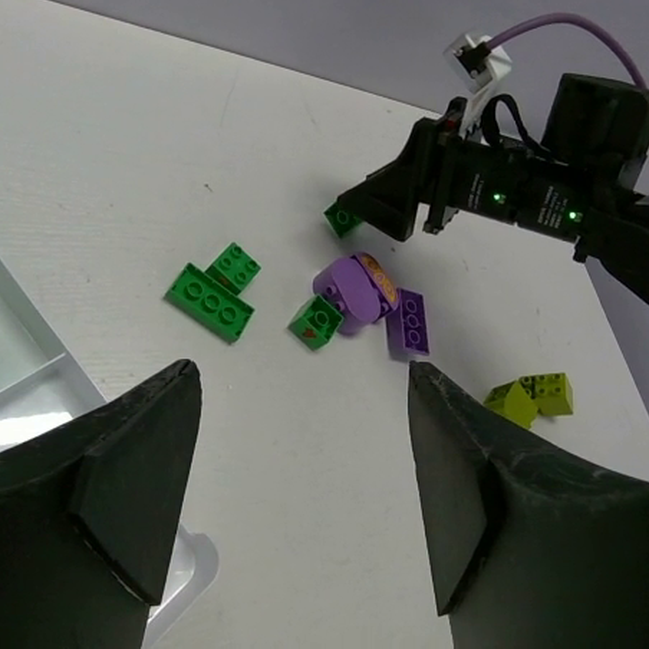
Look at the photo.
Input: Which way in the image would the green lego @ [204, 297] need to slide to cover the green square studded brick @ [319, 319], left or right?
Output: right
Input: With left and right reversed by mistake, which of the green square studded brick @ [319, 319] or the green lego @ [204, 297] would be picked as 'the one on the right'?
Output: the green lego
